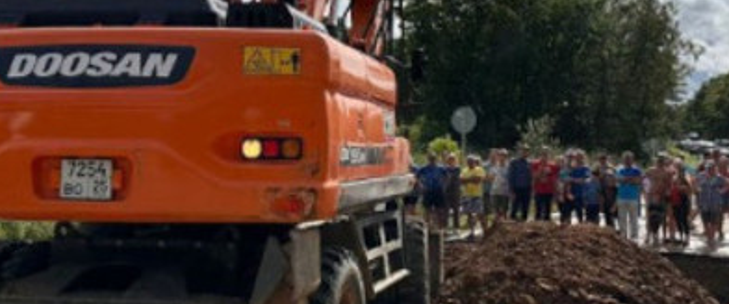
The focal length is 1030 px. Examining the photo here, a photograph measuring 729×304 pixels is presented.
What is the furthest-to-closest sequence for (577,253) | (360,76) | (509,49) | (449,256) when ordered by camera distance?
(509,49)
(449,256)
(577,253)
(360,76)

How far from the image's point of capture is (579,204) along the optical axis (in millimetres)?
16245

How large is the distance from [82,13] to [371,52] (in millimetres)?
3382

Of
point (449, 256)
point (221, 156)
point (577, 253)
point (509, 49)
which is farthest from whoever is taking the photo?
point (509, 49)

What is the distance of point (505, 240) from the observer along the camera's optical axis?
11.9 metres

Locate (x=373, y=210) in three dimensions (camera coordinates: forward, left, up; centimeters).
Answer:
(795, -7, -45)

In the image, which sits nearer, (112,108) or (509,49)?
(112,108)

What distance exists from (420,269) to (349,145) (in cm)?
305

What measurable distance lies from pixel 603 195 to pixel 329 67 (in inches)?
462

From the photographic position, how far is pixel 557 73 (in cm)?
4485

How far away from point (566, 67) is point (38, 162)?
41034mm

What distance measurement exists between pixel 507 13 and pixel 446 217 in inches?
1138

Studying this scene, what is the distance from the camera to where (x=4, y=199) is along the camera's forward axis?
5.50m

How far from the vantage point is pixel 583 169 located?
16239 millimetres

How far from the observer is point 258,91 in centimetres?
541

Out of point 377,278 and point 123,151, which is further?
point 377,278

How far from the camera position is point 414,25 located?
44841 millimetres

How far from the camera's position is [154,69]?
215 inches

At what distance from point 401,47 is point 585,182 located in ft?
24.6

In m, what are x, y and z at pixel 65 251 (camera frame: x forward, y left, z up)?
(6.56, 1.90, -0.63)

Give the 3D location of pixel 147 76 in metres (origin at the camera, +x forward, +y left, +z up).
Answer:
(5.45, 1.15, 0.40)

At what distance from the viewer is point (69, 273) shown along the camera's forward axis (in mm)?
6184

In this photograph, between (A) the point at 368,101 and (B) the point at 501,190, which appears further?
(B) the point at 501,190
